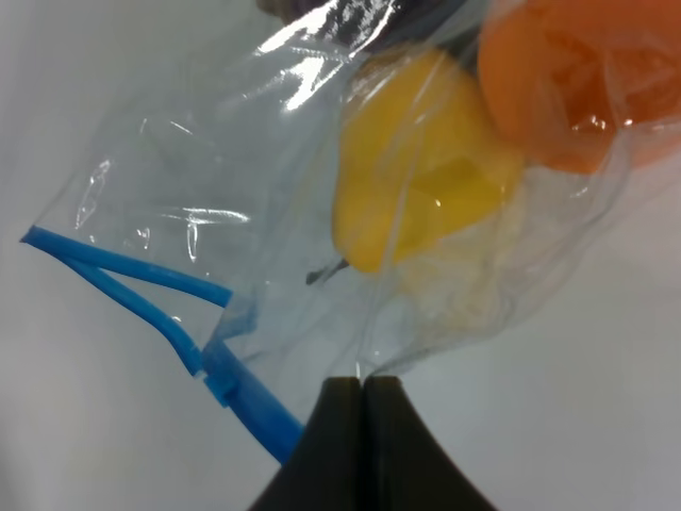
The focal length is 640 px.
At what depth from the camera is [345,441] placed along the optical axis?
3.62 inches

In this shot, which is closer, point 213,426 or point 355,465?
point 355,465

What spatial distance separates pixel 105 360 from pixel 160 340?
4.7 centimetres

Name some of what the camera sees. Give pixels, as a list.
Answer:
- bag (266, 181)
- strip (251, 398)

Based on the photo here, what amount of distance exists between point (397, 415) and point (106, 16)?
35.8 centimetres

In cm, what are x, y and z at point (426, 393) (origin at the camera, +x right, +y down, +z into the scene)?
(3.4, 5.2, 25.0)

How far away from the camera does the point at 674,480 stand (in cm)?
19.3

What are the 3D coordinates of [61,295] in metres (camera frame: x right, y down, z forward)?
(-0.164, 0.021, 0.384)

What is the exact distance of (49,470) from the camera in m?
0.374

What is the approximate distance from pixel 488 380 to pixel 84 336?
238mm

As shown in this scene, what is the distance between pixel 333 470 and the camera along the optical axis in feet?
0.278

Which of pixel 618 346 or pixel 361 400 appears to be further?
pixel 618 346

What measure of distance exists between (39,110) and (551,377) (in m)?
0.355

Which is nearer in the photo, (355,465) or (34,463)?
(355,465)

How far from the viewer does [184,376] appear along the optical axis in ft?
1.033

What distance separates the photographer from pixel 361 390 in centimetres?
10.8

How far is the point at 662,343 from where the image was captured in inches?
7.98

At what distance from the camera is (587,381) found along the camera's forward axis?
21.7cm
